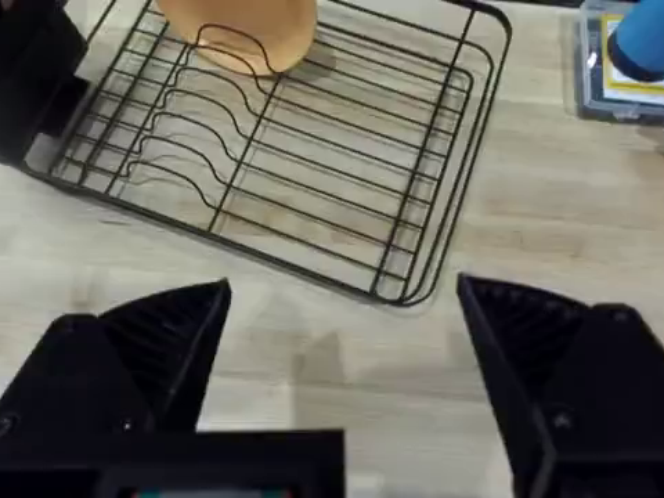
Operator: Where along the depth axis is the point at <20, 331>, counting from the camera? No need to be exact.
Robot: From the viewpoint of this photo, the point at <20, 331> is 19in away.
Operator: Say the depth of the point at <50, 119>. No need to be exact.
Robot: From the look of it, the point at <50, 119> is 19in from the camera.
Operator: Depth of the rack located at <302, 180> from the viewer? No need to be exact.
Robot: Measured from the camera, the rack located at <302, 180> is 20in away.
